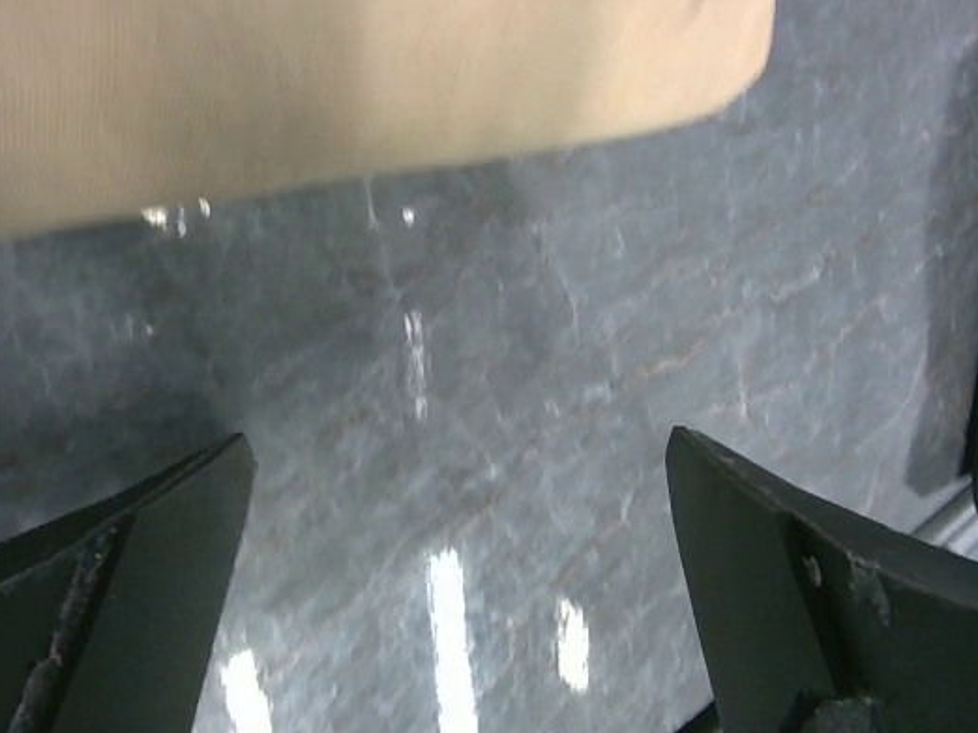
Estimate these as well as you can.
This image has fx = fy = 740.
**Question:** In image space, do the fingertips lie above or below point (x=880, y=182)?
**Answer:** below

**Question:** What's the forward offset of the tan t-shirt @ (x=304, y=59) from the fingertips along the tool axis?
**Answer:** about 1.4 centimeters

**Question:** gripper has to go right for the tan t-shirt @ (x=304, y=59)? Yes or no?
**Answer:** no

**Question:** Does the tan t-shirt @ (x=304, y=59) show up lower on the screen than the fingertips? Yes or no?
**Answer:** no

